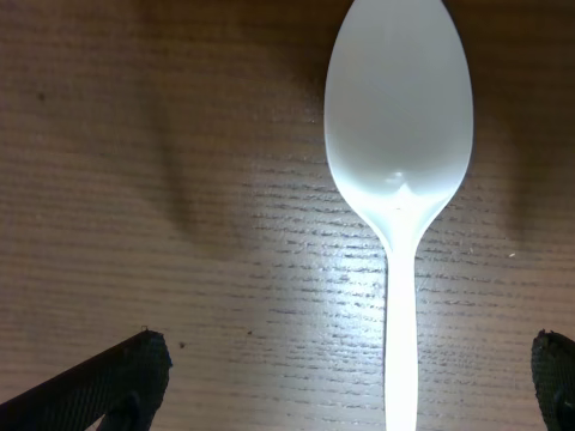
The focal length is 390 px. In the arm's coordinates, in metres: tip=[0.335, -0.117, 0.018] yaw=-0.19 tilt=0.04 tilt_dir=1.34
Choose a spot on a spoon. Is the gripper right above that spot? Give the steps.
Spoon: at (397, 97)
Where the gripper would land: (342, 284)
Error right in the image ≈ 0.013 m
Error up in the image ≈ 0.059 m
Image right, in the arm's axes = (cos(yaw), sin(yaw)) = (cos(-0.19), sin(-0.19)) = (0.982, -0.189)
Image up, in the arm's axes = (-sin(yaw), cos(yaw)) = (0.189, 0.982)
Move = error right × image right + error up × image up = 0.013 × (0.982, -0.189) + 0.059 × (0.189, 0.982) = (0.024, 0.055) m
Goal = tip + move = (0.335, -0.117) + (0.024, 0.055) = (0.359, -0.062) m
Length of the move = √(0.024² + 0.055²) = 0.060 m
Lined up (within 0.02 m)? 0.060 ≥ 0.02, so no
